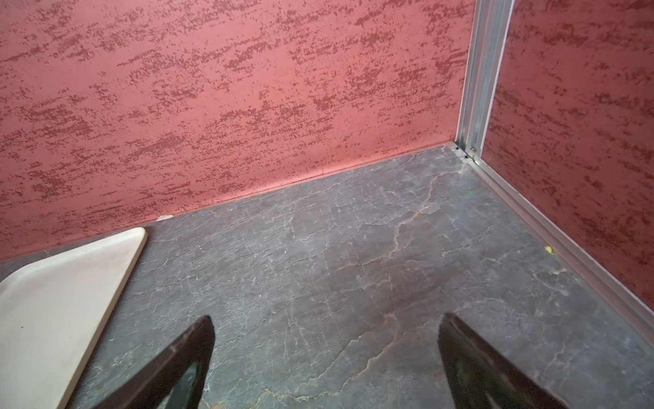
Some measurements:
Tell me the distance from the camera to the cream tray at pixel (53,301). Use cm. No need to be exact. ~36 centimeters.
Tell me the distance from the camera to the point at (563,364). Use cm. No need to be exact. ~18 centimeters.
Tell me the distance from the camera to the point at (205,328). Use cm. No need to be exact. ~9 centimeters.
Tell me the distance from the camera to the point at (498,36). Use cm. No need to be exact. ~32 centimeters.
Tell me the distance from the camera to the point at (503,216). Use cm. No need to be exact. ~28 centimeters.
Tell me the distance from the camera to the point at (304,114). Use cm. No need to be exact. ~38 centimeters.
